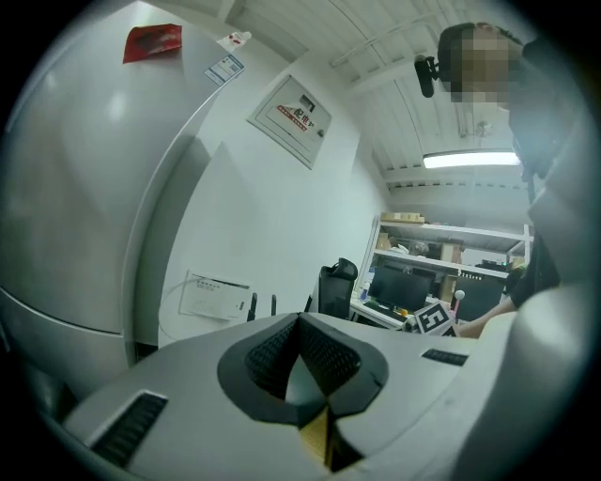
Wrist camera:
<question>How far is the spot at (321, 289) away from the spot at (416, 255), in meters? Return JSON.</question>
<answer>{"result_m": 1.759}</answer>
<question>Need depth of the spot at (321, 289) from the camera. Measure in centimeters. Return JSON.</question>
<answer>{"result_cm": 102.9}</answer>
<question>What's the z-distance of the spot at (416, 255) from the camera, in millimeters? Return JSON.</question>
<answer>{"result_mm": 1771}</answer>
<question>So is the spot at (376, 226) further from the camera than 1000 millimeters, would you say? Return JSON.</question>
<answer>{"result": true}</answer>
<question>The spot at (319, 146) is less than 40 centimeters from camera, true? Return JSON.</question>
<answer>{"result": false}</answer>
